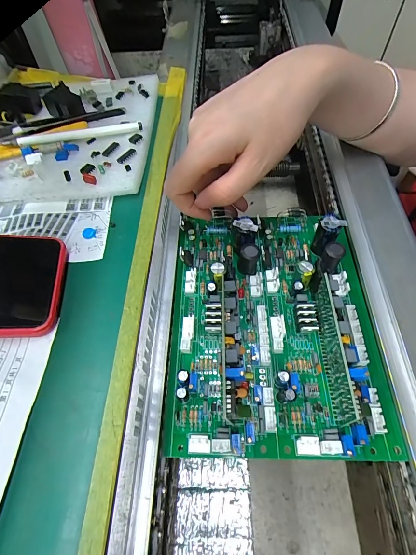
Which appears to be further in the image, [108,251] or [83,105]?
[83,105]

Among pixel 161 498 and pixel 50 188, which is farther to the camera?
pixel 50 188

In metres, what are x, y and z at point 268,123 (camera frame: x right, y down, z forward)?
(0.038, -0.096, 0.193)

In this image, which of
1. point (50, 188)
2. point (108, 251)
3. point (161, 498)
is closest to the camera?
point (161, 498)

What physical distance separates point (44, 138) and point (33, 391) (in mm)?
229

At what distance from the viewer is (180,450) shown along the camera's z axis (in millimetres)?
177

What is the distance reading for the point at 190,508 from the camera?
239 millimetres

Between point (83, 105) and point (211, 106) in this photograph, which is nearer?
point (211, 106)

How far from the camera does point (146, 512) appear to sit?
15.7cm

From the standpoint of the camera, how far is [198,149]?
7.83 inches

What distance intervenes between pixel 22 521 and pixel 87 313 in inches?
4.49

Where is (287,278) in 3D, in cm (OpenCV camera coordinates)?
(6.0, 0.1, 23.3)

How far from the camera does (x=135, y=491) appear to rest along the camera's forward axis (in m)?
0.160

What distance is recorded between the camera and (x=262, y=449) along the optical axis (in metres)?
0.175

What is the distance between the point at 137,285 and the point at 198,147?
10.0 cm

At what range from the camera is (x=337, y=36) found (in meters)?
0.539

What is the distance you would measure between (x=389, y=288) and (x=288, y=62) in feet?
0.534

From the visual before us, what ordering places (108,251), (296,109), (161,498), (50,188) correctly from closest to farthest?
(161,498) < (296,109) < (108,251) < (50,188)

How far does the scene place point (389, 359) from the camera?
193 millimetres

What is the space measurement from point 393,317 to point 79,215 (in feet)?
0.822

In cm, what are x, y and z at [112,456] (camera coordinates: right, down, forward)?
(-4.9, 9.2, 16.0)

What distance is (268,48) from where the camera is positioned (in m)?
0.506
